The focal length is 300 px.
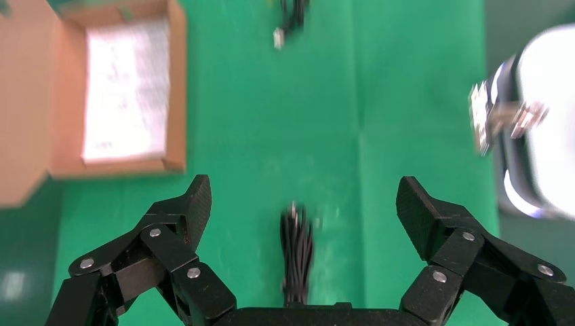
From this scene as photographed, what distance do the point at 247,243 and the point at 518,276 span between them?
0.319 m

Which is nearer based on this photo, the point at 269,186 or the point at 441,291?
the point at 441,291

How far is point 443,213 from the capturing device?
12.0cm

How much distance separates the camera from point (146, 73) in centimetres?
42.7

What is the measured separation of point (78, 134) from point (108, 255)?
0.410 m

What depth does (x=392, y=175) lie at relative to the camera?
0.359 m

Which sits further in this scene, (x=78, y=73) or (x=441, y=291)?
(x=78, y=73)

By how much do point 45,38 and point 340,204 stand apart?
0.448 m

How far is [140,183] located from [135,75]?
0.157 m

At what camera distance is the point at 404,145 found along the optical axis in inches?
14.18

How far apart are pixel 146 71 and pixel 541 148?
1.693 ft

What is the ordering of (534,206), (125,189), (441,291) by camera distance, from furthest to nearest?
(125,189) > (534,206) > (441,291)

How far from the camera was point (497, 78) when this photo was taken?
0.350 meters

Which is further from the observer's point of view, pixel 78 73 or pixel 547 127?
pixel 78 73

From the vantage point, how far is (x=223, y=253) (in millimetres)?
382

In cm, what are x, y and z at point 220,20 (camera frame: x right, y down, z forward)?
(-9.9, -21.3, 42.6)

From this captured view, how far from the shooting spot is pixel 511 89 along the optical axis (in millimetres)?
345

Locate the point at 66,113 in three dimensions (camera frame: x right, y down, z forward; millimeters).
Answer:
(-304, -72, 402)

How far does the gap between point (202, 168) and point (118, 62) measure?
211mm

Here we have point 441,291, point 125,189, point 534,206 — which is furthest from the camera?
point 125,189

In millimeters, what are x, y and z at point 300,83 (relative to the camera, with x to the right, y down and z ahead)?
(16, -110, 393)

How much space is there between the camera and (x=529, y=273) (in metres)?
0.089

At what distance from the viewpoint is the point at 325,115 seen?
0.382 m
